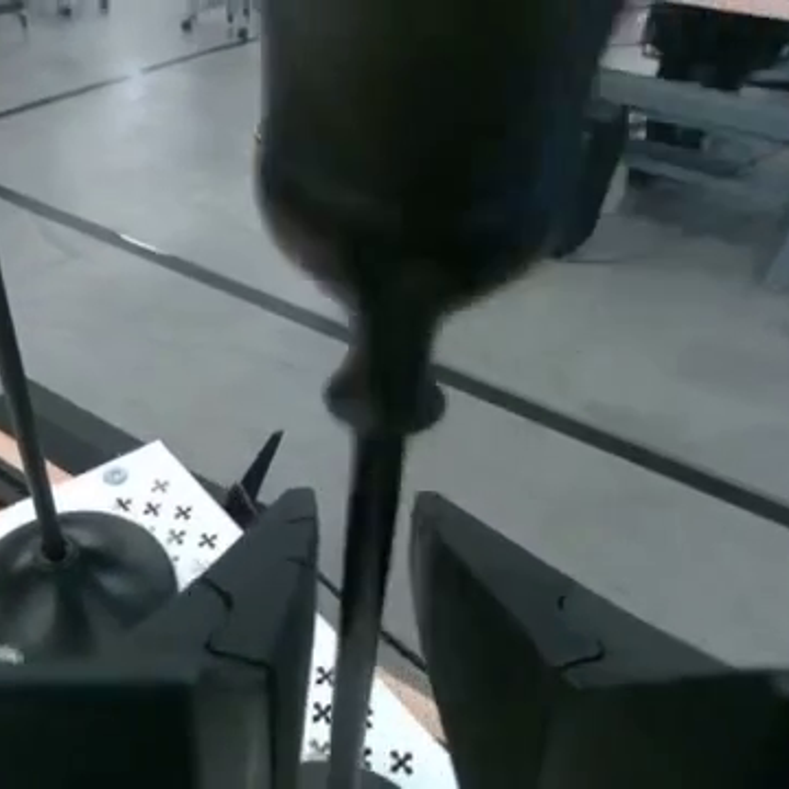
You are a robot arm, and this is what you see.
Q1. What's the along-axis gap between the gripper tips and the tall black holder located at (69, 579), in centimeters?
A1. Approximately 8.2 cm.

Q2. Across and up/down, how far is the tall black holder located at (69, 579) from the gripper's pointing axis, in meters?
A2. Move 0.078 m to the left and 0.068 m down.

